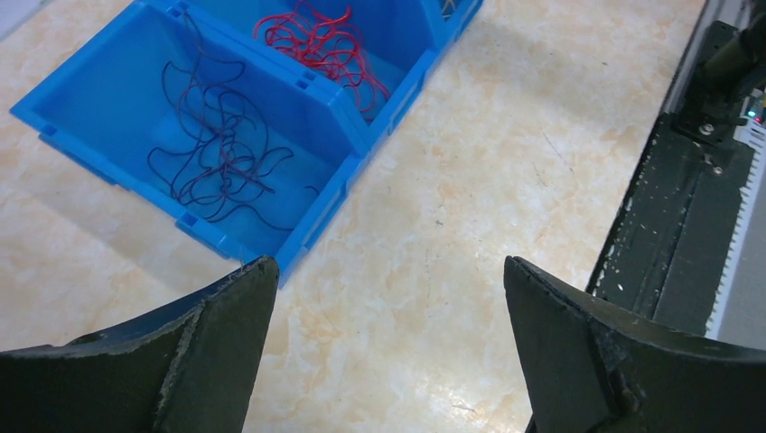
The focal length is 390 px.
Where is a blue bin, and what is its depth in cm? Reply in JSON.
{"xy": [107, 110], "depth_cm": 35.7}
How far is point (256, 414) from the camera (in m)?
0.34
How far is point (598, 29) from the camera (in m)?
0.52
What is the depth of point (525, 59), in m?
0.49
